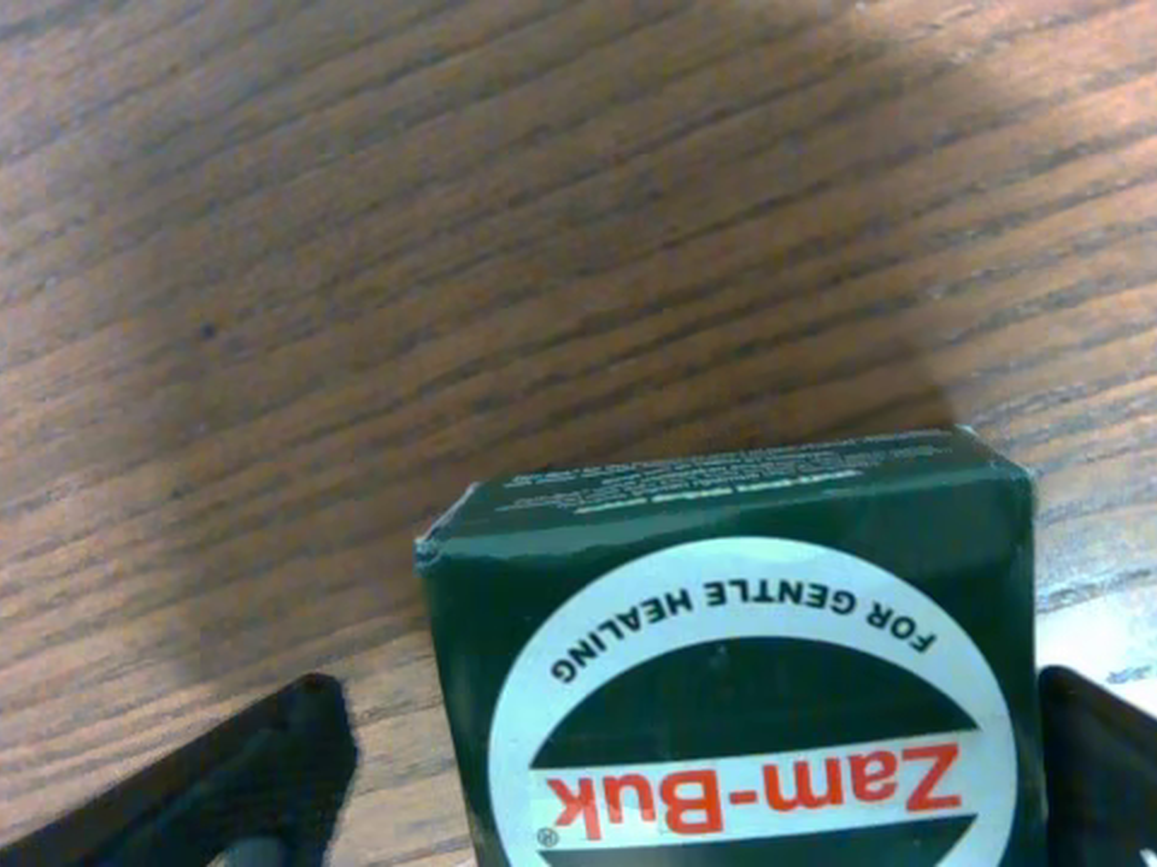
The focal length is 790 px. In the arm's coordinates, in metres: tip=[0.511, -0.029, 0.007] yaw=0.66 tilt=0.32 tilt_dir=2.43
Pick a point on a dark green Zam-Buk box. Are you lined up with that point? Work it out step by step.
Dark green Zam-Buk box: at (736, 622)
Where the gripper would land: (663, 711)
Error right in the image ≈ 0.008 m
Error up in the image ≈ 0.019 m
Image right, in the arm's axes = (cos(yaw), sin(yaw)) = (cos(0.66), sin(0.66)) = (0.790, 0.613)
Image up, in the arm's axes = (-sin(yaw), cos(yaw)) = (-0.613, 0.790)
Move = error right × image right + error up × image up = 0.008 × (0.790, 0.613) + 0.019 × (-0.613, 0.790) = (-0.005, 0.020) m
New position = tip + move = (0.511, -0.029) + (-0.005, 0.020) = (0.506, -0.009) m
Distance to move = √((-0.005)² + 0.020²) = 0.021 m
Lined up (within 0.02 m)? 0.021 ≥ 0.02, so no
